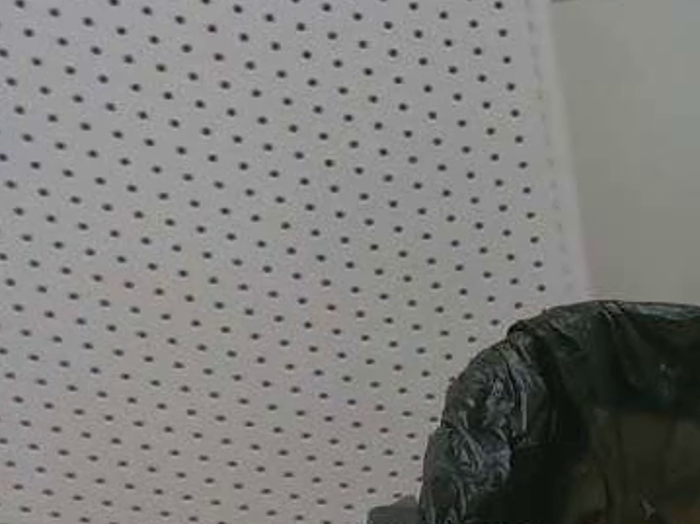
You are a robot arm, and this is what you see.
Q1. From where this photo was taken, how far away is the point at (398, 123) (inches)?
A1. 19 in

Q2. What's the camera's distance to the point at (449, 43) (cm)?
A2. 48 cm

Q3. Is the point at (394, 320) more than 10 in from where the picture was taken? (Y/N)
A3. Y

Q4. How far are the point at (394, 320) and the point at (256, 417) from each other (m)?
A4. 0.11 m

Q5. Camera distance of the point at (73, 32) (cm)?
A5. 46 cm

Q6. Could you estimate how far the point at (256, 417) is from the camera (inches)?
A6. 19 in

